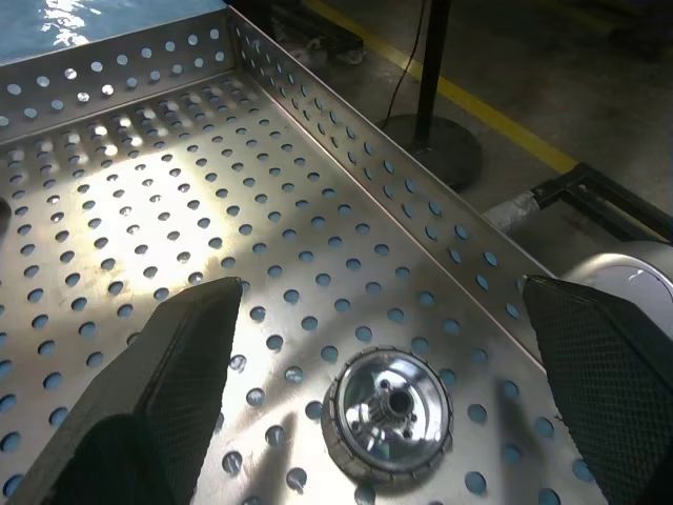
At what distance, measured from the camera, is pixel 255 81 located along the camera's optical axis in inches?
10.55

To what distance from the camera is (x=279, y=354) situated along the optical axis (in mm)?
153

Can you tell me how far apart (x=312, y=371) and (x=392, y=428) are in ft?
0.131

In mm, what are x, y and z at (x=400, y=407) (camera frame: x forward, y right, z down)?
(120, 19, 43)

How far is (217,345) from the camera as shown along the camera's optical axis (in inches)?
3.27

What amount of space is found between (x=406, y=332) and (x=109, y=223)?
5.83 inches

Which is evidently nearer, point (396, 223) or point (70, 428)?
point (70, 428)

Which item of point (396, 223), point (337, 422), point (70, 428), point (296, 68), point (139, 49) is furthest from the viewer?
point (139, 49)

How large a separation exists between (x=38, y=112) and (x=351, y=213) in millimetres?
200

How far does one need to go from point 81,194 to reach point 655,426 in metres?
0.239

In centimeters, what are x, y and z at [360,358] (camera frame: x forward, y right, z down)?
(12.9, 0.8, 3.1)

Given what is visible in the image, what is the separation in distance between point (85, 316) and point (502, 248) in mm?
164

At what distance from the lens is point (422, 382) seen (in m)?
0.126

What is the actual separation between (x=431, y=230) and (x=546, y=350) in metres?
0.092

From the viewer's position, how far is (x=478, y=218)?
0.153 m

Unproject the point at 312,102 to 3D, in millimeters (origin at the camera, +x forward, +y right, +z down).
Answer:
(216, -12, -83)

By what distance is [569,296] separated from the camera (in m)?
0.085

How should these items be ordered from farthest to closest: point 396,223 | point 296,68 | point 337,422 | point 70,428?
point 296,68 → point 396,223 → point 337,422 → point 70,428

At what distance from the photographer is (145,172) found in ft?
0.717

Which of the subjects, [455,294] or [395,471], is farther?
[455,294]

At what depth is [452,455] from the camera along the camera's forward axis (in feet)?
0.423

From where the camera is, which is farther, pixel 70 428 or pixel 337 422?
pixel 337 422

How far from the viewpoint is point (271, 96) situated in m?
0.255
